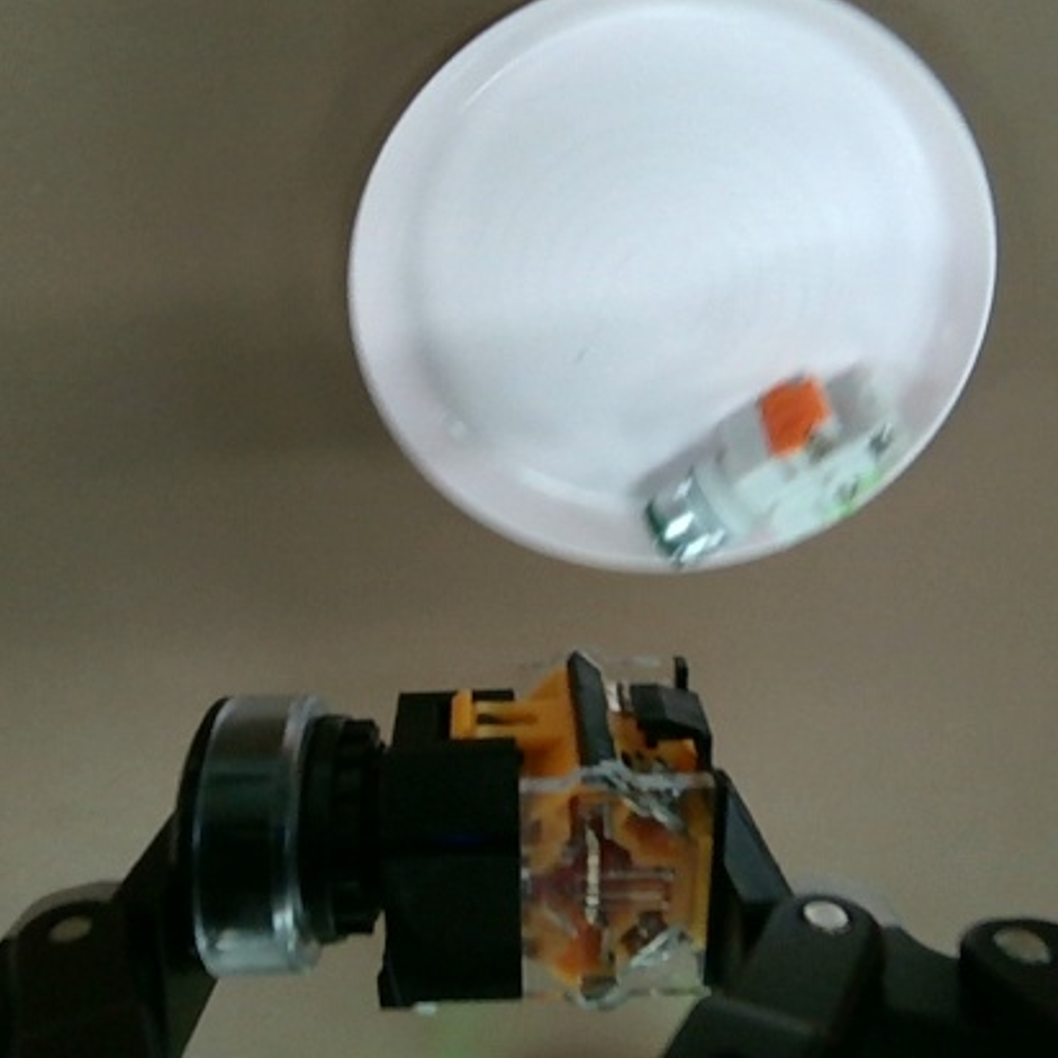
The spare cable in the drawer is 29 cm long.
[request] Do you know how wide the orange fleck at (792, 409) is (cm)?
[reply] 2.0
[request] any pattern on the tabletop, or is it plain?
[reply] Plain, no obvious pattern
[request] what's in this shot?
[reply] A gripper holds a black and orange push-button-like part with a clear housing, near a round white plate that has a blurry white, orange and metallic part on it.
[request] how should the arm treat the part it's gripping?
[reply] Keep the grip firm but gentle so the clear plastic housing doesn't crack.
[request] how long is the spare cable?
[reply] The spare cable is 29 cm long.
